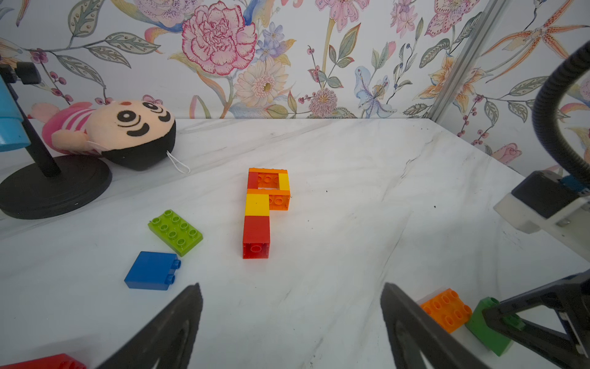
Should the camera swing left or right to carry the blue brick seen at (150, 274) away from the centre of the view?
Answer:
right
Which has less clearance from the photo's top edge, the small green brick seen at (181, 236) or the plush doll seen at (127, 131)?
Answer:
the plush doll
If the gripper must move toward the plush doll seen at (127, 131), should it shift right or left in this view?
Answer:
left
